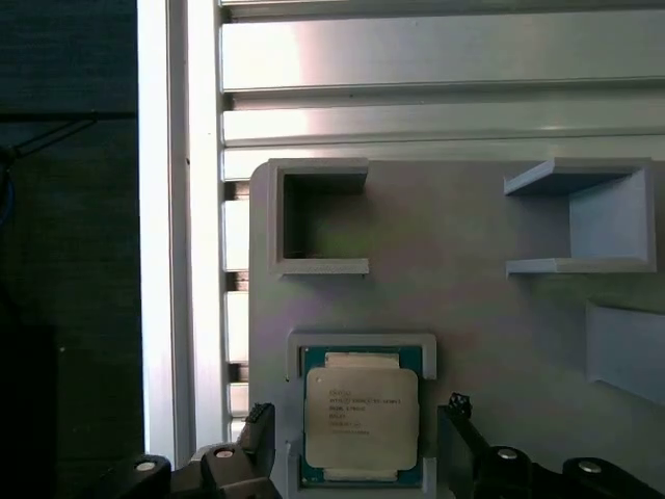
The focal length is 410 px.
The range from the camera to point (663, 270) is 0.17 meters.
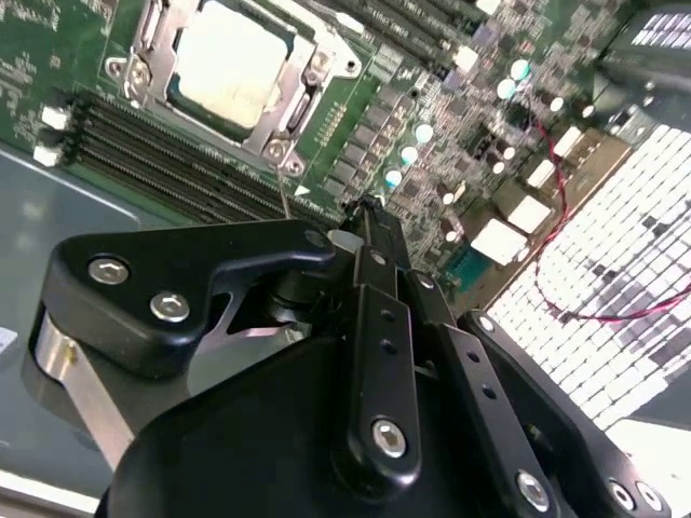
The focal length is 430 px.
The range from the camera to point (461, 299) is 0.24 meters.
